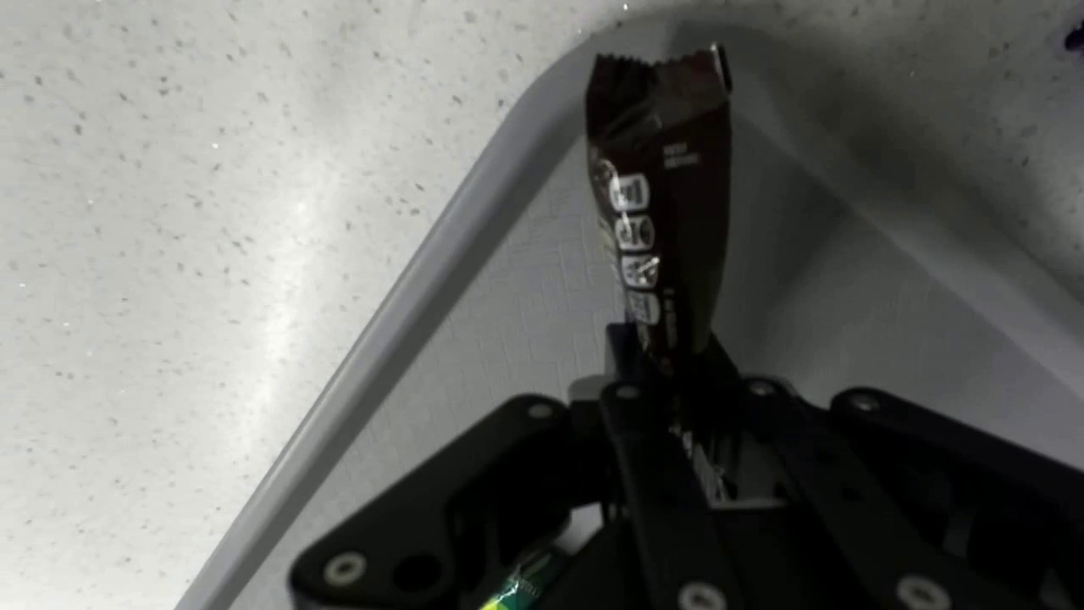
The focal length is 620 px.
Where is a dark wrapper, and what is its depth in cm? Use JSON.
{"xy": [656, 102], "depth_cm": 12.1}
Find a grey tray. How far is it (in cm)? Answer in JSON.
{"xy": [886, 295], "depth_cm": 19.9}
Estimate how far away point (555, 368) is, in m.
0.220
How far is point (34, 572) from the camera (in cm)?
29.4
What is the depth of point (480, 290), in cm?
20.9
